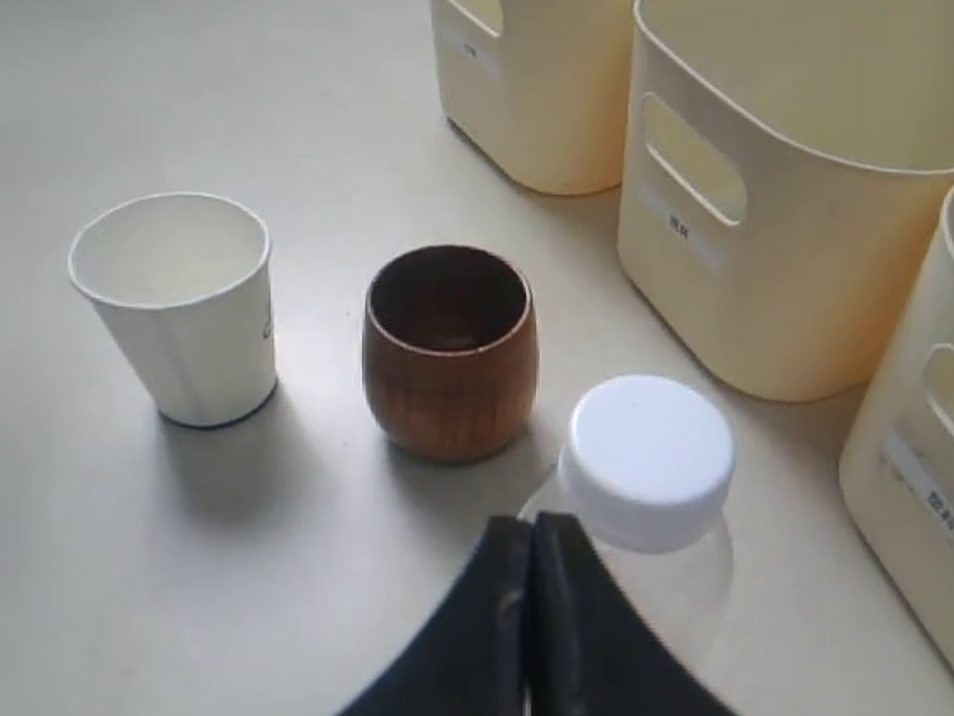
Operator: How far forward until the jaws are level with the wooden cup? Use cm. Leave out the unit.
Robot: 25.1
Operator: Is the gripper lined up with the wooden cup to within 2.2 centimetres? Yes or no?
Robot: No.
